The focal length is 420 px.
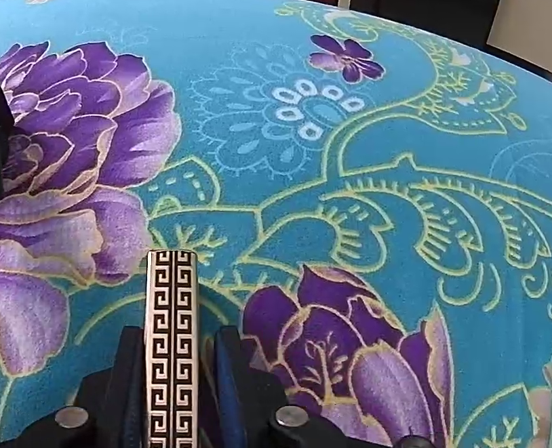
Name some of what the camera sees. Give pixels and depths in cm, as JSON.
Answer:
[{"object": "turquoise floral blanket", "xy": [346, 187], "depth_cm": 17.0}]

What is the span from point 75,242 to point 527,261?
0.622 ft

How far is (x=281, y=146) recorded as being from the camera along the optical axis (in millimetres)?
178

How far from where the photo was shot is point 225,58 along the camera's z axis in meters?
0.22

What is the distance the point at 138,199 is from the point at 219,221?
0.03 metres

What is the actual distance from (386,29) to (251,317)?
0.711 feet

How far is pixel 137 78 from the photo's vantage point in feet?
0.66

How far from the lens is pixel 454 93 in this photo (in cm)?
22.0

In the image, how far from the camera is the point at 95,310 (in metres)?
0.13

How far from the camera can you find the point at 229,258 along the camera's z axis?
0.476 feet

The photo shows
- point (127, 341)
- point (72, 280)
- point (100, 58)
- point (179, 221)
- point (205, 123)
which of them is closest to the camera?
point (127, 341)

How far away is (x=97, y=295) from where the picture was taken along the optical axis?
12.9cm

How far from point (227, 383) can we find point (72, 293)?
67 mm

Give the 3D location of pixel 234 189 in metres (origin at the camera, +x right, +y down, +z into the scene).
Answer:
(-0.016, -0.014, 0.162)

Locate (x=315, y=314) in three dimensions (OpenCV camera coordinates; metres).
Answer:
(0.014, 0.030, 0.138)

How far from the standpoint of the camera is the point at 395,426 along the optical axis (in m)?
0.12

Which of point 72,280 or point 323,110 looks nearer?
point 72,280
